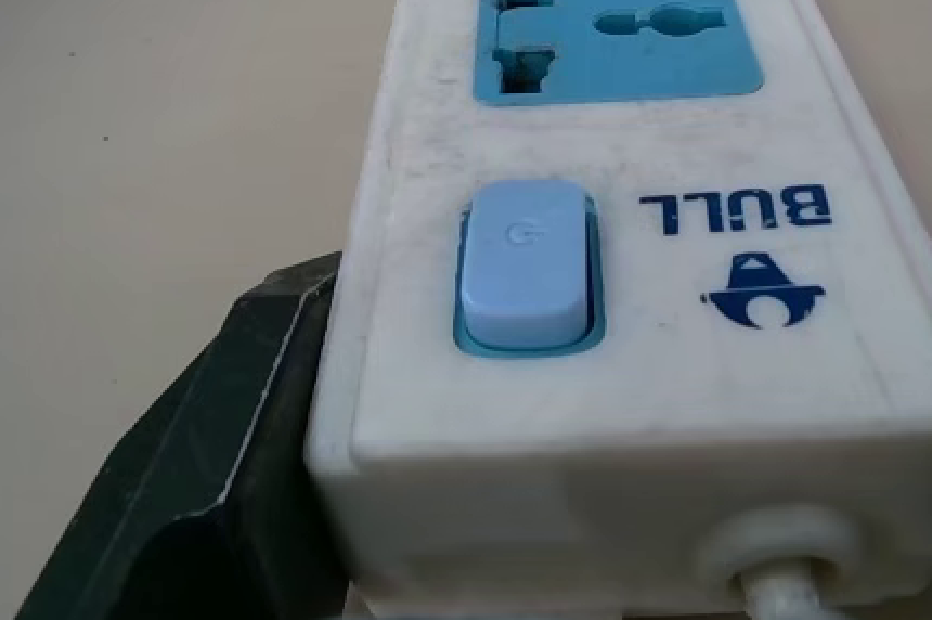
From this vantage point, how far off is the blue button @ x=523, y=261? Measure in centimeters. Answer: 7.2 cm.
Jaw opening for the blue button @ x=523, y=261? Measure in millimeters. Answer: 12 mm.
